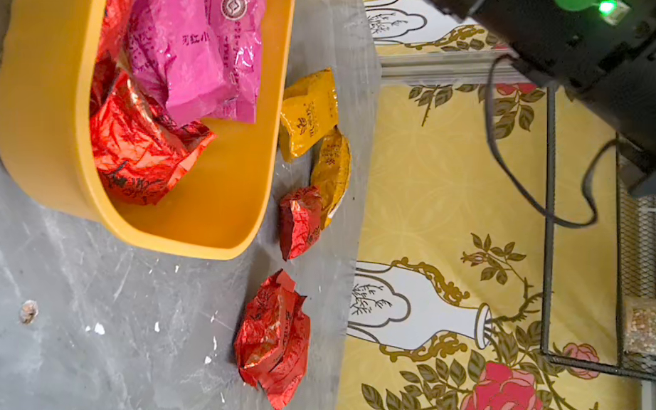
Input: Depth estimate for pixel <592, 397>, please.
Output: In this image, the depth of pixel <592, 397> is roughly 78.6 centimeters.
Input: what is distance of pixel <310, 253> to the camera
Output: Pixel <310, 253> has a depth from the camera of 60.5 centimeters.
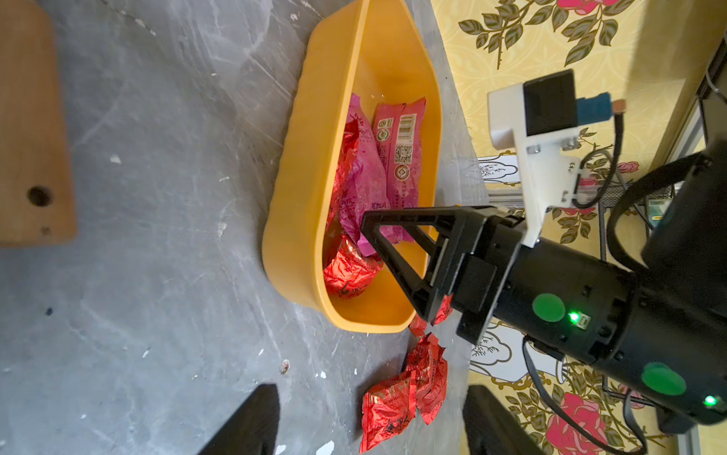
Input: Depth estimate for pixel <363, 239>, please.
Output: In this image, the depth of pixel <363, 239> is roughly 24.4 centimeters.
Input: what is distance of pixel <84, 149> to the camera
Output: Pixel <84, 149> has a depth from the camera of 13.3 centimeters.
